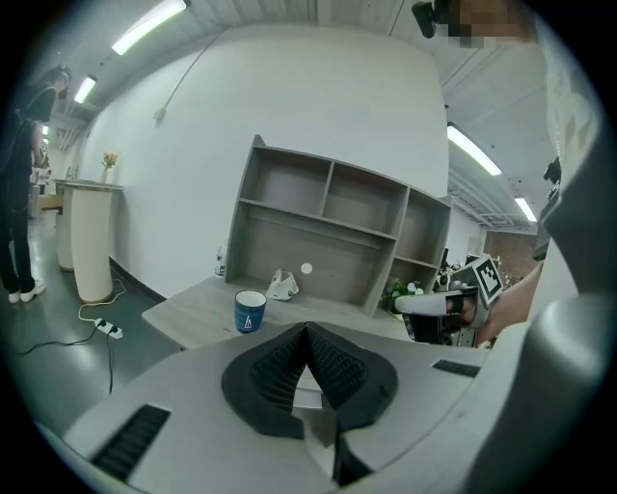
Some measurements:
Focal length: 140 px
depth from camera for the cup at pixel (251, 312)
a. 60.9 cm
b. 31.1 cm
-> b
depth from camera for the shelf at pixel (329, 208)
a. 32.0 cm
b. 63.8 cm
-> b
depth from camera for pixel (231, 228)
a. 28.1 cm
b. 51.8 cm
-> b
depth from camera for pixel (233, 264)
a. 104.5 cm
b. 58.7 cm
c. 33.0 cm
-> b
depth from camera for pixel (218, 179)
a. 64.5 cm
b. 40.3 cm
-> a
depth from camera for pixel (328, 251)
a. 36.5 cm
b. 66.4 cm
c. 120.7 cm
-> b
